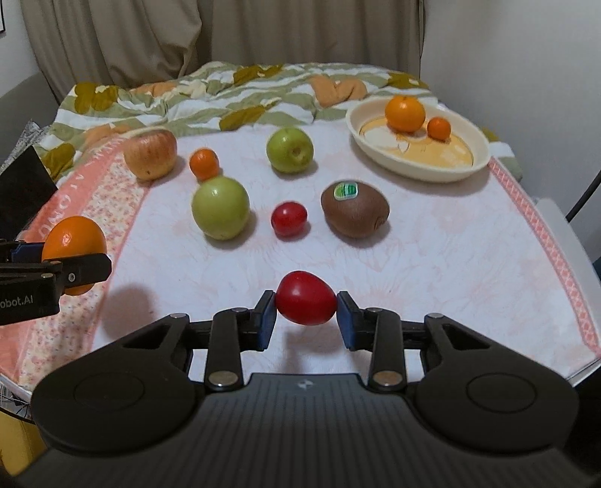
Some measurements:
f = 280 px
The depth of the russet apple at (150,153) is 0.289 m.
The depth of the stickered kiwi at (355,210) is 0.228 m.
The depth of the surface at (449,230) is 0.253 m.
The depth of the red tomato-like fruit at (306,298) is 0.133 m.
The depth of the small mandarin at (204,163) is 0.299 m.
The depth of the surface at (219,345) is 0.074 m.
